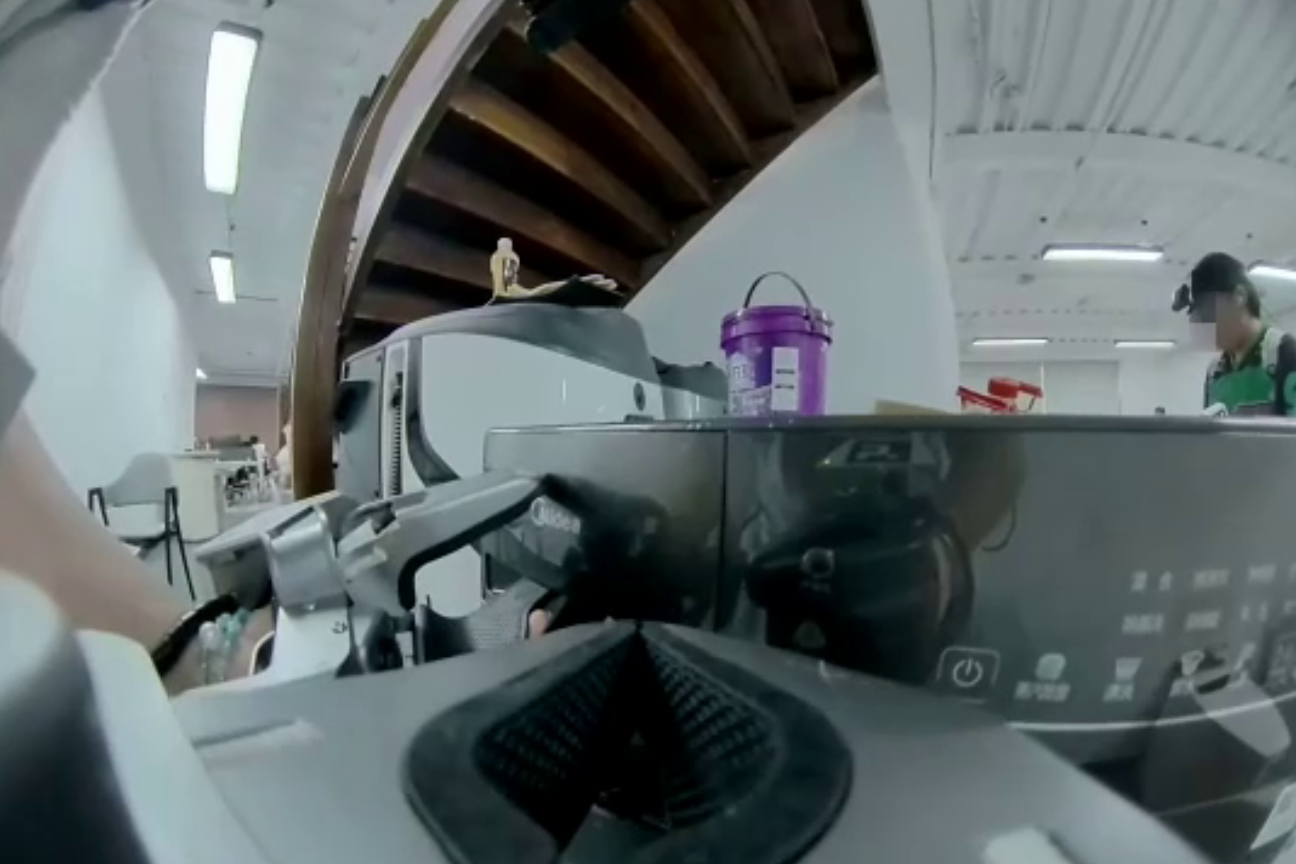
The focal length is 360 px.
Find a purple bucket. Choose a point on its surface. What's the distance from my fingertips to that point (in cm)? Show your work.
Where the fingertips would meet: at (617, 614), depth ≈ 10.7 cm
Purple bucket: at (772, 348), depth ≈ 46.5 cm
Forward = object depth - fingertip depth = 46.5 - 10.7 = 35.8 cm
Right of the fingertips ≈ 18.4 cm
Down from the fingertips ≈ -17.9 cm
Total distance = √(forward² + right² + down²) = √(35.8² + 18.4² + (-17.9)²) = 44.1 cm
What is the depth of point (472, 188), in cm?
104.8
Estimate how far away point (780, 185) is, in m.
1.417
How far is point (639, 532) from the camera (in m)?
0.155
